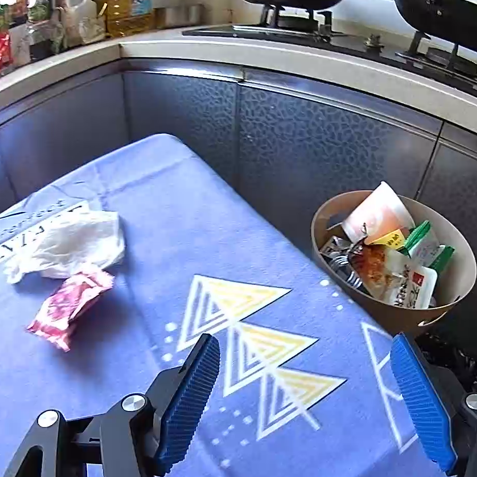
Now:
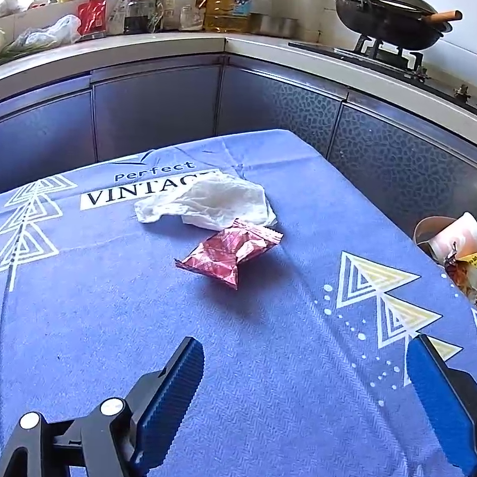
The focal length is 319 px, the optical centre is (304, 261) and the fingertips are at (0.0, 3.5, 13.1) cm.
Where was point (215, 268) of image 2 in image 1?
[51, 330]
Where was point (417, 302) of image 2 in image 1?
[285, 326]
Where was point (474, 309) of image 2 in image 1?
[367, 320]
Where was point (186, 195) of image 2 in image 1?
[40, 247]
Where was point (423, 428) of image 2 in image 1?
out of view
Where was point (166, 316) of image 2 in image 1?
[28, 381]
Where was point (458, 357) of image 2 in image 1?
[340, 391]
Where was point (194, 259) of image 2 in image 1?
[37, 322]
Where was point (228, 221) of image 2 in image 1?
[79, 265]
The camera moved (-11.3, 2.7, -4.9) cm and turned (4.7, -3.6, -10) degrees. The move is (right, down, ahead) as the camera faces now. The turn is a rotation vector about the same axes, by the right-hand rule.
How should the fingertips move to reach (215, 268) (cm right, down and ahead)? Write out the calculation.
In image 1: (51, 330)
Lens distortion: too large to triangulate
Depth by eye ≈ 23.1 cm
Right of the camera ≈ -6.7 cm
Down from the camera ≈ 0.5 cm
From the fingertips = (right, down, depth) − fingertips = (-6.7, 0.5, 23.1) − (0.0, 3.5, 13.1) = (-6.7, -3.0, 10.0) cm
Would the fingertips close on that exact spot? no
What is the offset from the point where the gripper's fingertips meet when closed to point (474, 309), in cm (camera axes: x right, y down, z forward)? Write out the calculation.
In image 1: (367, 320)
Lens distortion: too large to triangulate
Depth by eye ≈ 27.3 cm
Right of the camera ≈ 16.3 cm
Down from the camera ≈ 4.5 cm
From the fingertips = (right, down, depth) − fingertips = (16.3, 4.5, 27.3) − (0.0, 3.5, 13.1) = (16.3, 1.0, 14.2) cm
Would the fingertips close on that exact spot? no
